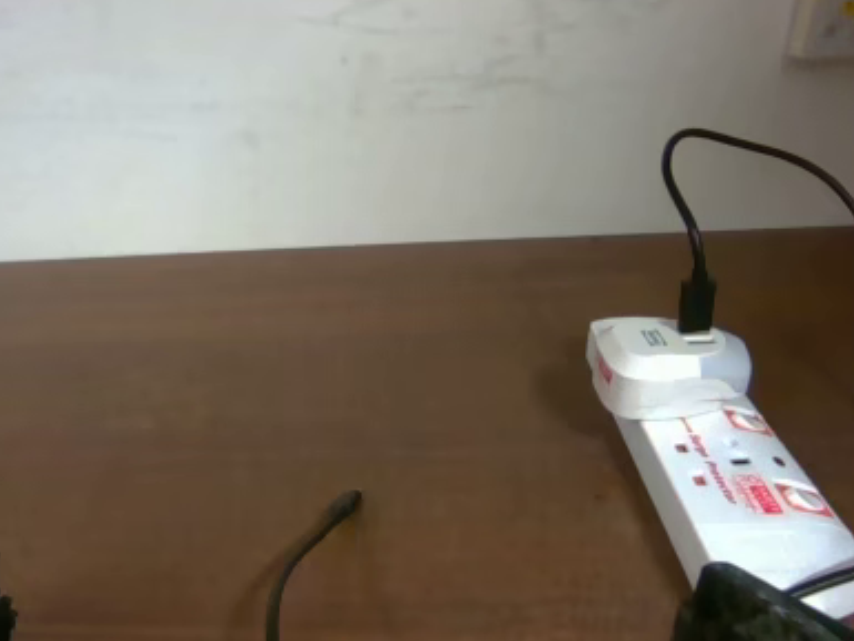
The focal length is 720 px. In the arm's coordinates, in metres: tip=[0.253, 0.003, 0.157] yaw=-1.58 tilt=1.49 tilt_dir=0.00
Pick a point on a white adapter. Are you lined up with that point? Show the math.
White adapter: at (746, 511)
Going straight down, the gripper lands: below the picture
Gap right in the picture ≈ 0.156 m
Gap up in the picture ≈ 0.158 m
Picture right, in the arm's axes = (cos(yaw), sin(yaw)) = (cos(-1.58), sin(-1.58)) = (-0.009, -1.000)
Picture up, in the arm's axes = (-sin(yaw), cos(yaw)) = (1.000, -0.009)
Move = gap right × picture right + gap up × picture up = 0.156 × (-0.009, -1.000) + 0.158 × (1.000, -0.009) = (0.157, -0.157) m
New position = tip + move = (0.253, 0.003) + (0.157, -0.157) = (0.410, -0.154) m
Length of the move = √(0.157² + (-0.157)²) = 0.222 m
Lined up (within 0.02 m)? 0.222 ≥ 0.02, so no
